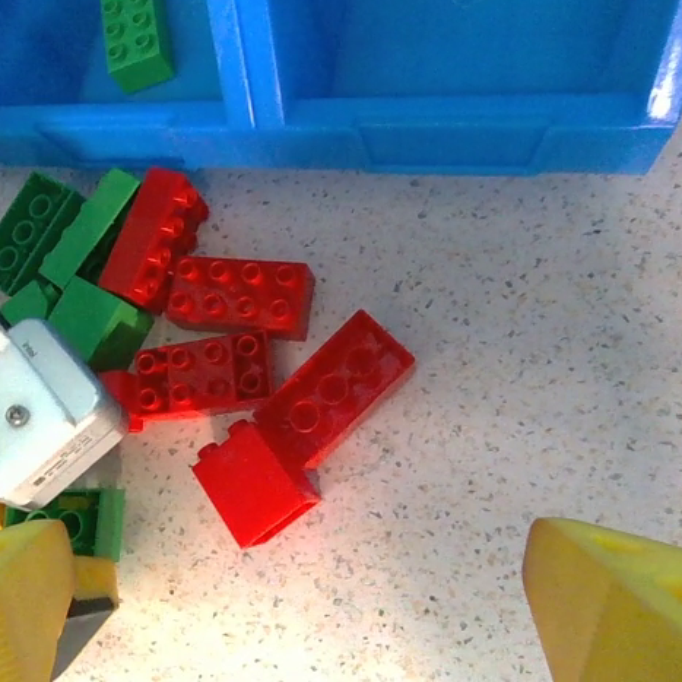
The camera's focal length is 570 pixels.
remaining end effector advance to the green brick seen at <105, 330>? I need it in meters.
Approx. 0.163 m.
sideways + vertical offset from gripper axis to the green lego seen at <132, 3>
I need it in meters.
To center the green lego seen at <132, 3> on the tool axis, the gripper moves 0.089 m to the left and 0.099 m up.
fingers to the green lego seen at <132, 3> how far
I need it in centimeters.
Around 32.2 cm, I'd say.
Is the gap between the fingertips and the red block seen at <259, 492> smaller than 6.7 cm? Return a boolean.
false
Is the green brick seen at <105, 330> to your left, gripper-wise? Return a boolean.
true
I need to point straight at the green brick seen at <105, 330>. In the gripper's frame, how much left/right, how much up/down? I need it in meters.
Move the gripper 0.084 m to the left and 0.039 m down.
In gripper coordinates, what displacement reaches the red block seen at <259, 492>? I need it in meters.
In the end effector's own frame, reaching the red block seen at <259, 492> takes a move of 0.013 m to the left, 0.079 m down and 0.103 m forward.
